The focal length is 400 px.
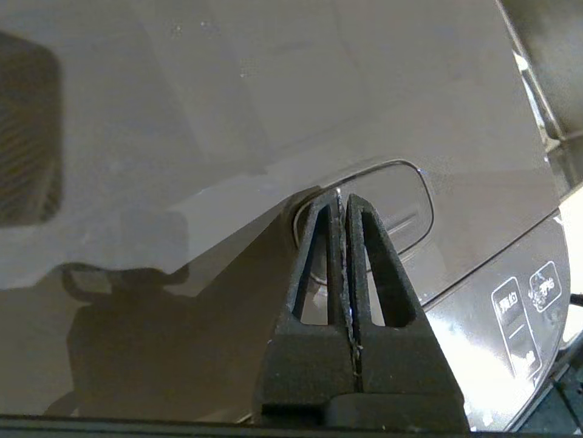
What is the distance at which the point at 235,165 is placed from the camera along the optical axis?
0.15m

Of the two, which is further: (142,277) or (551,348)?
(551,348)

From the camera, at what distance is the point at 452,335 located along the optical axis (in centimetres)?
15.4

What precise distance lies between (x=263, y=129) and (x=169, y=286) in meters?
0.07

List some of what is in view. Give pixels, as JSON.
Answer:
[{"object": "oval release button", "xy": [390, 207]}]

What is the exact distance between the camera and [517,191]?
0.18 metres

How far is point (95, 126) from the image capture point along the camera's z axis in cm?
13.1

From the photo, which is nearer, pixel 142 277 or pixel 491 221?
pixel 142 277

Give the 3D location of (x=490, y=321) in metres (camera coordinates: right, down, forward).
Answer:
(0.084, 0.043, 0.162)

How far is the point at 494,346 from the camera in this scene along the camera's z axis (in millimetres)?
162

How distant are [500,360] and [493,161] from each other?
8.8cm

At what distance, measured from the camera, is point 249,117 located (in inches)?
5.87

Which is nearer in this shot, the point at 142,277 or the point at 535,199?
the point at 142,277

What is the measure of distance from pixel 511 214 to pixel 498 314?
45 mm

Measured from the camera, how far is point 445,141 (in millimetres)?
177

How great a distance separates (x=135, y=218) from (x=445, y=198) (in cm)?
11.9

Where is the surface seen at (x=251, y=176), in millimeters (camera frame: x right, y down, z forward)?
(-15, -16, 147)

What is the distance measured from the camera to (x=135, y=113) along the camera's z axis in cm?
13.6
